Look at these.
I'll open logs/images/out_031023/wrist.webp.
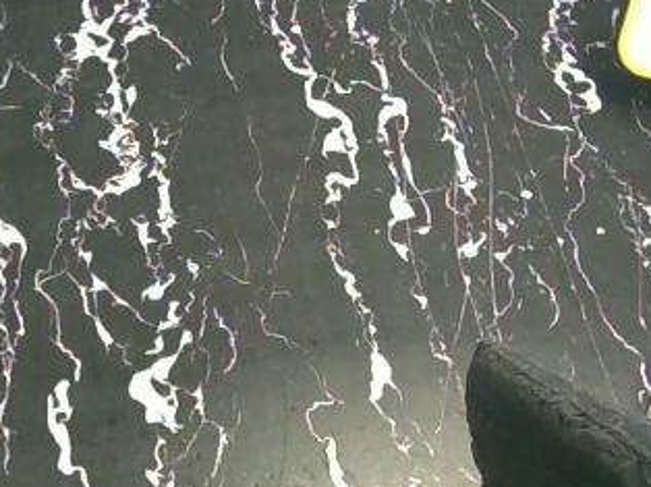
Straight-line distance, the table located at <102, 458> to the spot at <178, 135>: 0.212 meters.
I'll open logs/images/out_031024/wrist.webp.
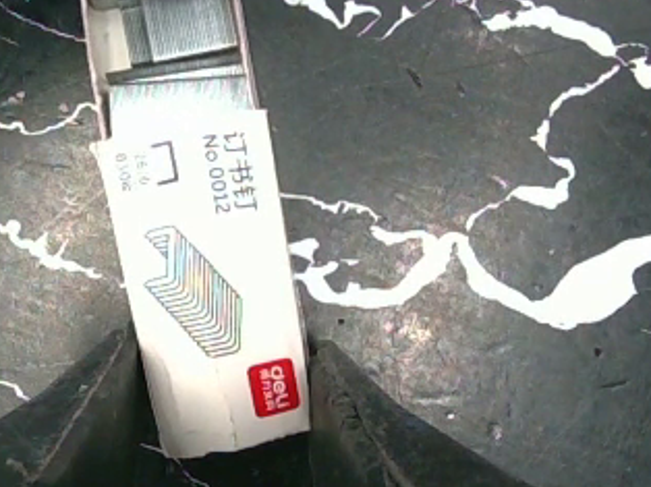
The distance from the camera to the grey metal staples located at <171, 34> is 0.142 meters.
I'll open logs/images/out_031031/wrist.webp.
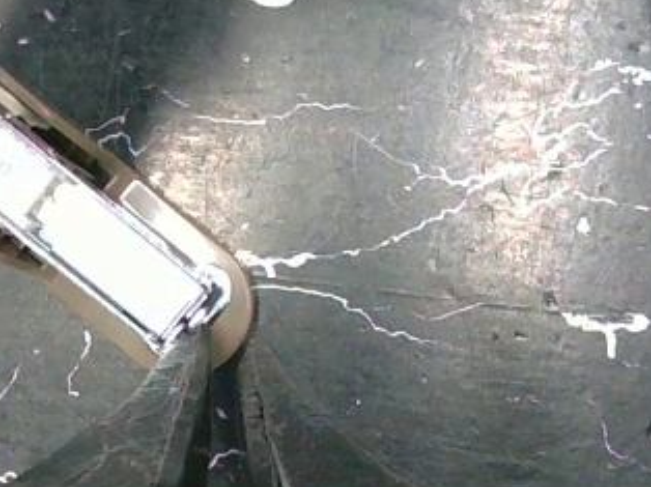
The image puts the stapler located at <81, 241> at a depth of 0.137 meters.
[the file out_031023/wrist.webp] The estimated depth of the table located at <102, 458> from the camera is 0.423 meters.
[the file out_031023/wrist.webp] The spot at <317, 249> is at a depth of 0.494 meters.
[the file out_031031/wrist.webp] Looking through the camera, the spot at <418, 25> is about 0.161 meters away.
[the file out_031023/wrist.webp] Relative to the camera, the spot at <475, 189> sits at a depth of 0.525 meters.
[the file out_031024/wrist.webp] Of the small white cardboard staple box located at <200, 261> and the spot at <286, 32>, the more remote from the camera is the spot at <286, 32>.
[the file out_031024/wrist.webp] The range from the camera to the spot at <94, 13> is 0.141 meters.
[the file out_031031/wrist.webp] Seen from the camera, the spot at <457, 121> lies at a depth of 0.161 meters.
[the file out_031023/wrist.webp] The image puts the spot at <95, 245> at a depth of 0.481 meters.
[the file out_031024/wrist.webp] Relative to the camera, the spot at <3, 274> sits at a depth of 0.145 meters.
